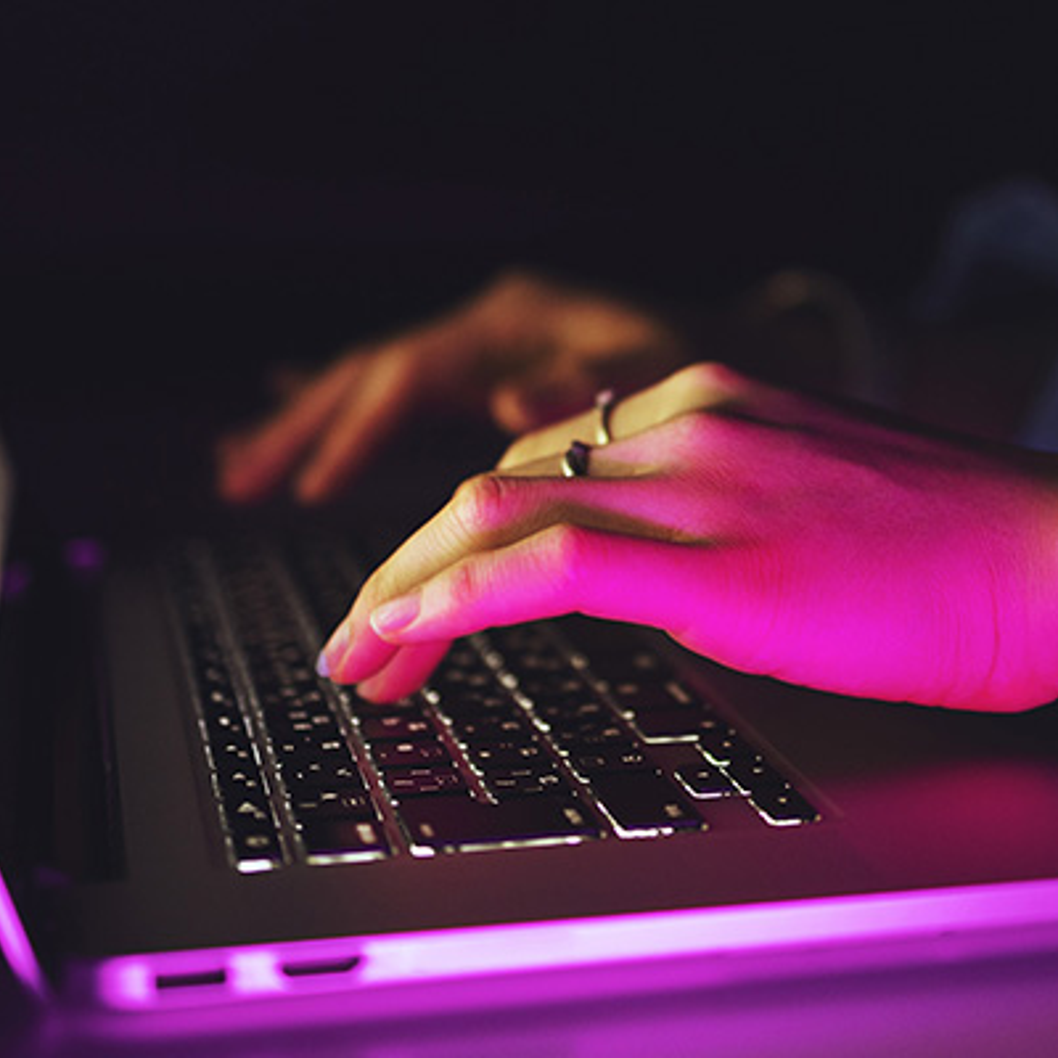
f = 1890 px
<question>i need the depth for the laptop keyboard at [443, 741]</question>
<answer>It's 34.4 cm away.</answer>
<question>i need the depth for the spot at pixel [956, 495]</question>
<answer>It's 34.5 cm away.</answer>
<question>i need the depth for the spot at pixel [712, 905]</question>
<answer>It's 27.1 cm away.</answer>
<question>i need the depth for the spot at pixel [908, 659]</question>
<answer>It's 33.7 cm away.</answer>
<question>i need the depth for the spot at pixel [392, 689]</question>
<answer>It's 36.3 cm away.</answer>
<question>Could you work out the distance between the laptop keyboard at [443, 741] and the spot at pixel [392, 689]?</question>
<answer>About 2.1 cm, straight-line.</answer>
